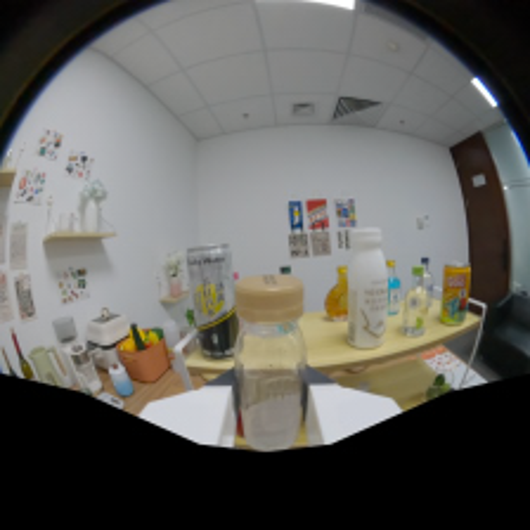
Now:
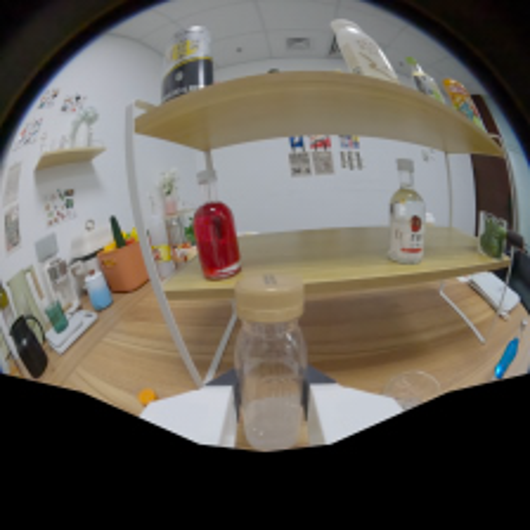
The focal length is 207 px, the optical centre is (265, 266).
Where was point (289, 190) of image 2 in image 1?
hidden
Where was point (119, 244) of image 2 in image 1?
[139, 348]
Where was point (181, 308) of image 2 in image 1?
hidden
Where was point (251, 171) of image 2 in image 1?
[253, 251]
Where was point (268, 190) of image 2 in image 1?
[268, 271]
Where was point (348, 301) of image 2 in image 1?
hidden
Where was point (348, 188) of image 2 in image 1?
hidden
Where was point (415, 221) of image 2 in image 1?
hidden
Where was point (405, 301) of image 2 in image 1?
hidden
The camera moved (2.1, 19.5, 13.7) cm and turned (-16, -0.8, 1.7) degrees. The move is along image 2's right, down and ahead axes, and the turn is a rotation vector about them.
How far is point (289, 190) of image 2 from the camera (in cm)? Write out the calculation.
In image 1: hidden, so can't triangulate
Depth ≈ 185.6 cm
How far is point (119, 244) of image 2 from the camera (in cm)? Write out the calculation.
In image 1: (139, 348)
Lens distortion: too large to triangulate
Depth ≈ 52.3 cm
